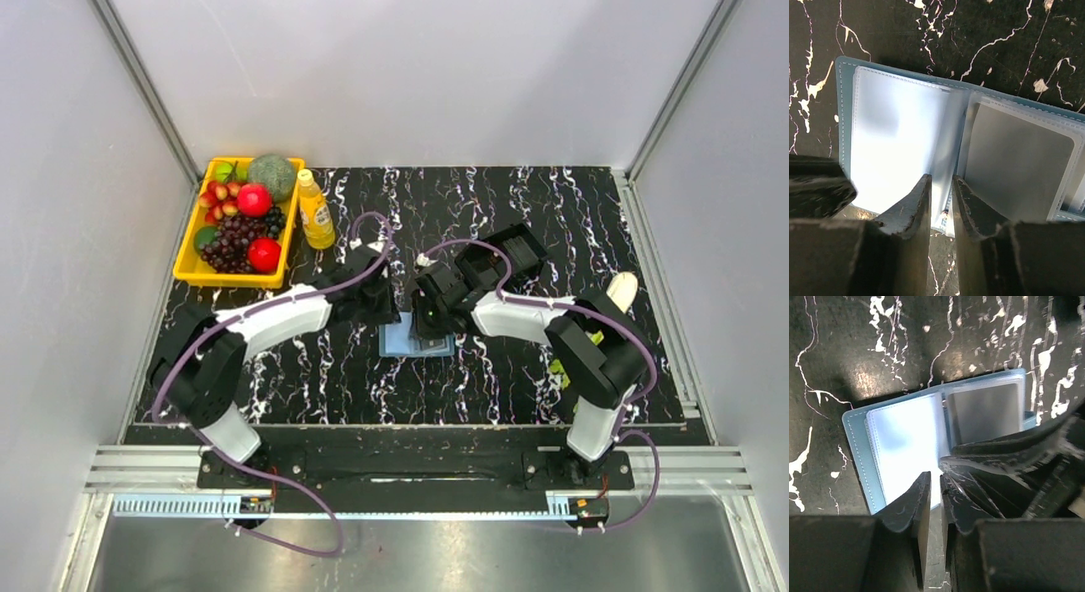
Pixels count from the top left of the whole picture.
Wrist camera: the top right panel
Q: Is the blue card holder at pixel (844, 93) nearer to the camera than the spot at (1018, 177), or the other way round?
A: The spot at (1018, 177) is closest.
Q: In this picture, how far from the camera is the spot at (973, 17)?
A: It's about 11.9 centimetres away.
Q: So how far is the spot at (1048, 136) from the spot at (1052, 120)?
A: ~0.7 centimetres
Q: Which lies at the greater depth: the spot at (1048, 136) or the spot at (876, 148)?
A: The more distant is the spot at (876, 148).
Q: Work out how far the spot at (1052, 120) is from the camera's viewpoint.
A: Depth: 10.7 centimetres.
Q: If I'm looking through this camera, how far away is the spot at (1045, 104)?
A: Estimated at 11.8 centimetres.
